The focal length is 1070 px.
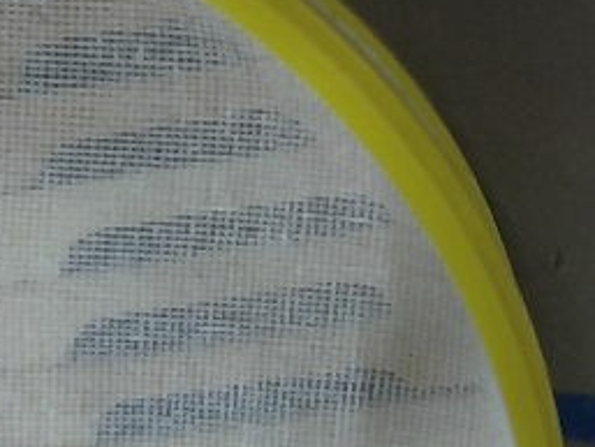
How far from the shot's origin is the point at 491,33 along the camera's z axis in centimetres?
19.6

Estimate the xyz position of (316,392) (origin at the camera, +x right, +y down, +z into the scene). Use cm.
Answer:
(0.3, 2.9, 18.7)

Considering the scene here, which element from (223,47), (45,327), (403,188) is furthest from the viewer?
(45,327)

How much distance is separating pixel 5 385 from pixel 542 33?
11.6cm

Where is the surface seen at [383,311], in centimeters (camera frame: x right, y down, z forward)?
(1.4, 1.5, 18.0)

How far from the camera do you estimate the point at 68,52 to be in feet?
0.578

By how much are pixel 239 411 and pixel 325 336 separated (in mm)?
21

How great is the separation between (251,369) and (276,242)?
24 millimetres

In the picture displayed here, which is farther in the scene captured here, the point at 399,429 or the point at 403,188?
the point at 399,429

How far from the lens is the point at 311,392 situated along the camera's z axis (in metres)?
0.188

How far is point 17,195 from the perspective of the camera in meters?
0.186

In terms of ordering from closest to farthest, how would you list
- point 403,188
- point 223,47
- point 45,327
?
point 403,188
point 223,47
point 45,327

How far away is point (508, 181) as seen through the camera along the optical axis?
202 millimetres

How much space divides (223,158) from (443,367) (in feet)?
0.168

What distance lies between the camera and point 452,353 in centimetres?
18.1

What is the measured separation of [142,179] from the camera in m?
0.182

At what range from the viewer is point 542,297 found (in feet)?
0.677

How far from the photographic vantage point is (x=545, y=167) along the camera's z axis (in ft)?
0.657

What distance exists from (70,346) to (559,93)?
0.327 ft

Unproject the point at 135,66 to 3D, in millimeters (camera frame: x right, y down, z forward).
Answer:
(-26, -25, 175)

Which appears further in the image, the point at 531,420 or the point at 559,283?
the point at 559,283

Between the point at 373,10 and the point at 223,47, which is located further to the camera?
the point at 373,10
